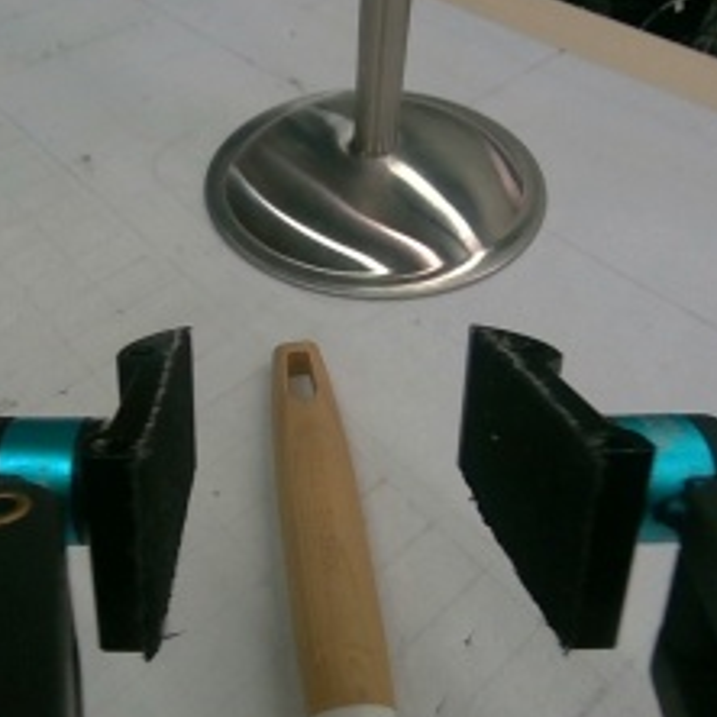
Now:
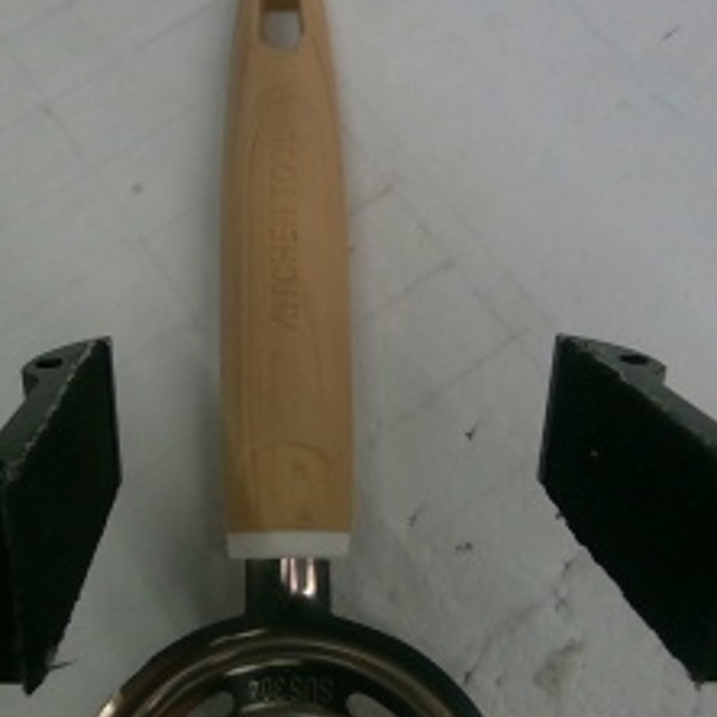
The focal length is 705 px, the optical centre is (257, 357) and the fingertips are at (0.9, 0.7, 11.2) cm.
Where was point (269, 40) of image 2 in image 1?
[296, 394]
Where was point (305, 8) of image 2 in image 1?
[314, 371]
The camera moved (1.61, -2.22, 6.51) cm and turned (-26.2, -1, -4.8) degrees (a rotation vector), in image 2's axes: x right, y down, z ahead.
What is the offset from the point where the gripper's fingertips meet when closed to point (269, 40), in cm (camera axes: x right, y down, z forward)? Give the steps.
Match in image 1: (296, 394)
Lens distortion: small
With the camera's turn undone = (296, 394) rotated by (26.2, 1, 4.8) degrees = (323, 59)
Parallax in x = 323 - 269 = 54 px
Pixels from centre = 323 - 257 = 66 px
Depth = (focal length * move right - pixels from centre * move ahead) / parallax = (705 * 1.61 - 66 * 6.51) / 54 = (1135.05 - 429.66) / 54 = 705.39 / 54 = 13.1 cm
Right of the camera = (x - centre x) * depth / focal length = (269 - 257) * 13.1 / 705 = 0.2 cm
Down from the camera = (y - centre y) * depth / focal length = (40 - 357) * 13.1 / 705 = -5.9 cm
From the fingertips = (right, down, depth) - fingertips = (0.2, -5.9, 13.1) - (0.9, 0.7, 11.2) = (-0.7, -6.6, 1.9) cm
Between the fingers? no
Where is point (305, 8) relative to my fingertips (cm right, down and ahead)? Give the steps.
Match in image 1: (314, 371)
Lens distortion: small
With the camera's turn undone = (314, 371) rotated by (26.2, 1, 4.8) degrees = (346, 34)
Parallax in x = 346 - 305 = 41 px
Pixels from centre = 346 - 257 = 89 px
Depth = (focal length * move right - pixels from centre * move ahead) / parallax = (705 * 1.61 - 89 * 6.51) / 41 = (1135.05 - 579.39) / 41 = 555.66 / 41 = 13.6 cm
Right of the camera = (x - centre x) * depth / focal length = (305 - 257) * 13.6 / 705 = 0.9 cm
Down from the camera = (y - centre y) * depth / focal length = (8 - 357) * 13.6 / 705 = -6.7 cm
From the fingertips = (right, down, depth) - fingertips = (0.9, -6.7, 13.6) - (0.9, 0.7, 11.2) = (0.0, -7.4, 2.4) cm
Between the fingers? no
